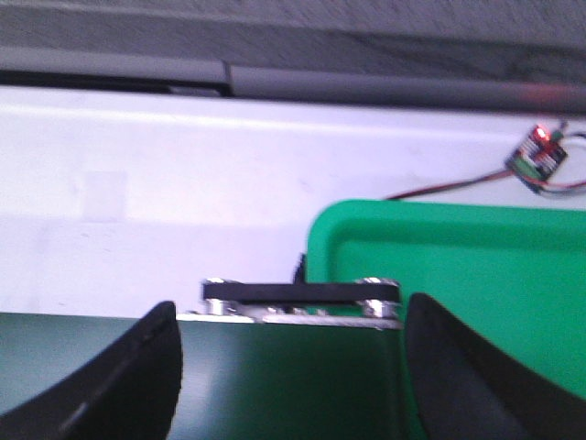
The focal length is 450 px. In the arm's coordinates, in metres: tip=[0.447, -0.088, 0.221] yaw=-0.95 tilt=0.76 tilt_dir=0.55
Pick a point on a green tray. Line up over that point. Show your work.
Green tray: at (505, 268)
Going straight down, the gripper lands at: (286, 368)
Gap right in the image ≈ 0.163 m
Gap up in the image ≈ 0.072 m
Image right, in the arm's axes = (cos(yaw), sin(yaw)) = (cos(-0.95), sin(-0.95)) = (0.582, -0.813)
Image up, in the arm's axes = (-sin(yaw), cos(yaw)) = (0.813, 0.582)
Move = gap right · image right + gap up · image up = 0.163 · (0.582, -0.813) + 0.072 · (0.813, 0.582) = (0.153, -0.091) m
Goal = tip + move = (0.447, -0.088) + (0.153, -0.091) = (0.600, -0.179) m
Distance to move = √(0.153² + (-0.091)²) = 0.178 m
Lined up already (within 0.02 m)? 0.178 ≥ 0.02, so no
